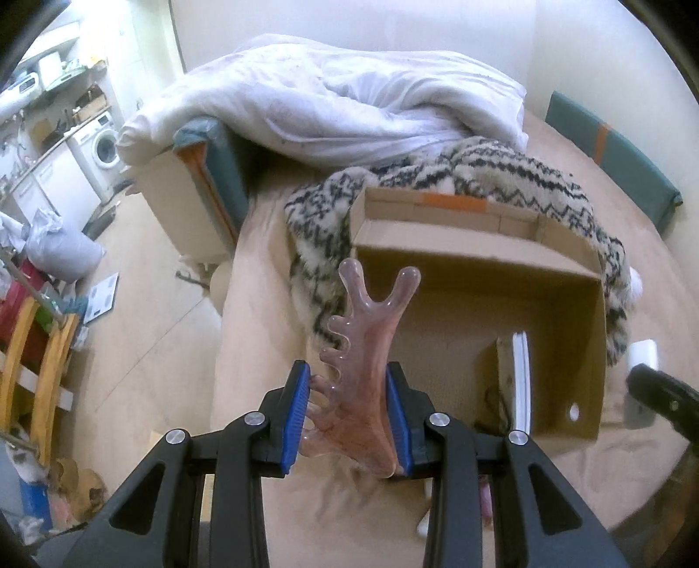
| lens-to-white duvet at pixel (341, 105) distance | 430 mm. |
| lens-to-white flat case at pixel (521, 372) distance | 243 mm. |
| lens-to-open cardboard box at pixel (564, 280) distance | 223 mm. |
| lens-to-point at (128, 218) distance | 1409 mm. |
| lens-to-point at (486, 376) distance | 286 mm. |
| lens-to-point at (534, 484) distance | 47 mm. |
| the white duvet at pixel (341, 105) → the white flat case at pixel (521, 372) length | 533 mm. |
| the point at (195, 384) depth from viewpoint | 784 mm. |
